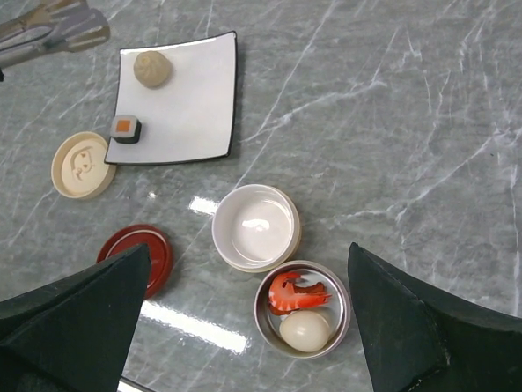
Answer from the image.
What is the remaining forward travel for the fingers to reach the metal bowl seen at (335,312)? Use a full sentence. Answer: The metal bowl seen at (335,312) lies ahead of the gripper tips, along the gripper axis, by 3.9 inches.
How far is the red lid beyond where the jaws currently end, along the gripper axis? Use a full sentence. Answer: The remaining forward travel before the fingers are even with the red lid is 8.9 inches.
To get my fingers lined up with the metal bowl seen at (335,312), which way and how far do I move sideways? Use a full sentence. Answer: Measured sideways from the fingers, the position of the metal bowl seen at (335,312) is 4.0 inches right.
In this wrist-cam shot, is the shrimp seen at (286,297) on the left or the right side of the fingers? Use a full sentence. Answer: In the photo, the shrimp seen at (286,297) is found to the right of the gripper.
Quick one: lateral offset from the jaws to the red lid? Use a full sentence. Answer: Centering the tool tip on the red lid calls for a sideways translation of 7.5 inches left.
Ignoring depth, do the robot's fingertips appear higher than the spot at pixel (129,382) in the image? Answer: Yes.
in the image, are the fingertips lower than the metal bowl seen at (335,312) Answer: No.
